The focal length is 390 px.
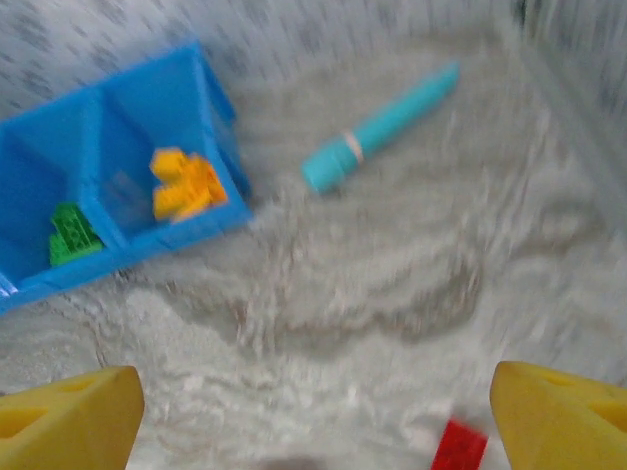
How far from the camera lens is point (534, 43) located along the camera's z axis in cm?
52.7

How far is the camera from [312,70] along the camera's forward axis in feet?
1.914

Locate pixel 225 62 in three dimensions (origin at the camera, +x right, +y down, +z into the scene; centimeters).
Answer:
(-13.2, -25.9, 58.3)

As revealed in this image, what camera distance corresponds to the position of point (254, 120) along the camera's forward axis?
0.566m

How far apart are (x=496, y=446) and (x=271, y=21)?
56.1cm

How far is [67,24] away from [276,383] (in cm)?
52.4

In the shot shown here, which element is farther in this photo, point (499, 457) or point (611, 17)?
point (611, 17)

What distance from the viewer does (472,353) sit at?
0.358m

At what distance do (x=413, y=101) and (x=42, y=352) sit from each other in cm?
55.2

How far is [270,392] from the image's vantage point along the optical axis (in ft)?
1.278

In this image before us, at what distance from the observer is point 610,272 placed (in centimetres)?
35.8

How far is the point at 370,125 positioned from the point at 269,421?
0.341 meters

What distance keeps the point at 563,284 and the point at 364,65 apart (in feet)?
1.264

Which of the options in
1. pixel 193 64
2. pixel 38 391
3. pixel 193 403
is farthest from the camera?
pixel 193 64

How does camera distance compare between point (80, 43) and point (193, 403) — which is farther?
point (80, 43)

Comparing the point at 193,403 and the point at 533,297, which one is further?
the point at 193,403

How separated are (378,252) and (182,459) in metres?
0.288

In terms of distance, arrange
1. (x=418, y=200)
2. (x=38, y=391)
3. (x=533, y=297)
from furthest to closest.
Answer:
(x=418, y=200)
(x=533, y=297)
(x=38, y=391)

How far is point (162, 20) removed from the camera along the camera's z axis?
518 millimetres

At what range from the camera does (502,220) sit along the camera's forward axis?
406 mm

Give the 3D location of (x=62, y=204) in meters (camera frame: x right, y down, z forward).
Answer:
(-0.357, -0.043, 0.551)

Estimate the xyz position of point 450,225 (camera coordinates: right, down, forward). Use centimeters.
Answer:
(14.7, -1.0, 41.8)

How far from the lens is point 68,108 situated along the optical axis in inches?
20.52
